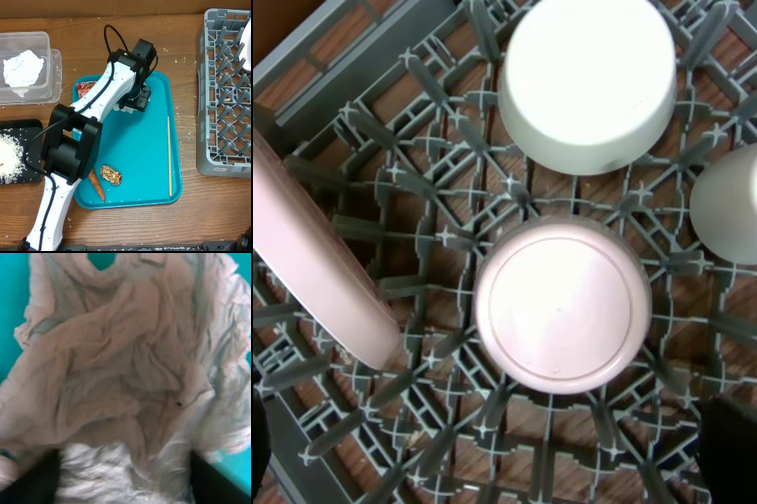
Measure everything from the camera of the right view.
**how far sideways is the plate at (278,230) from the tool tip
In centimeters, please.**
Estimate: 8.3 cm left.

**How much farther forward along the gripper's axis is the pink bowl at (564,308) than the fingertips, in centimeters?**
Looks like 15.3 cm.

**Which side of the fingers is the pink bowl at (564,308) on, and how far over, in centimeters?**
4.6 cm right.

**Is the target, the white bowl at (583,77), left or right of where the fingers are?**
Pretty sure it's right.

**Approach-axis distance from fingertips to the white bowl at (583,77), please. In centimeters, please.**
21.2 cm from the fingertips.

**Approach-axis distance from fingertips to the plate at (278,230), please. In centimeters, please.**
About 9.8 cm.

